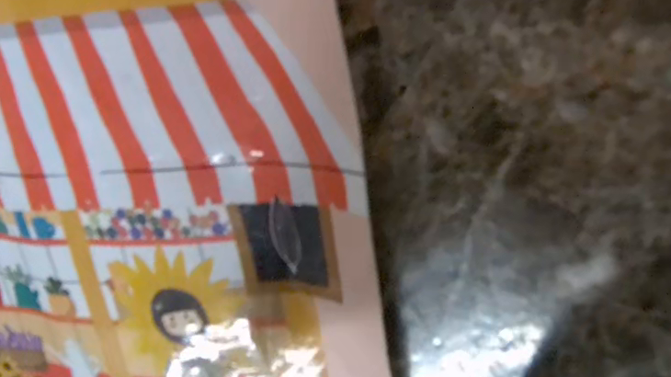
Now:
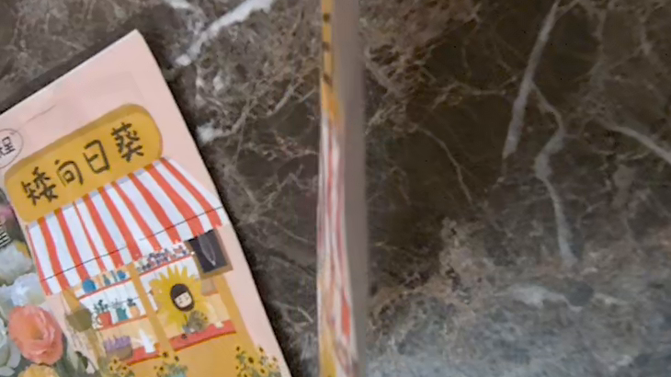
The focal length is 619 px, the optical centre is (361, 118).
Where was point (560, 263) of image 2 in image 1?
out of view
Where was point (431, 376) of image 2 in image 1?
out of view
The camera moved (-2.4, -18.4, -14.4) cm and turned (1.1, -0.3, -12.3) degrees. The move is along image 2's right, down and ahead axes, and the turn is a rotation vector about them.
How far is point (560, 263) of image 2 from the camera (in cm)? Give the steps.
In image 1: out of view, so can't triangulate
Estimated depth ≈ 17.8 cm
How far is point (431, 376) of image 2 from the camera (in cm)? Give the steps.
In image 1: out of view, so can't triangulate
Estimated depth ≈ 20.5 cm
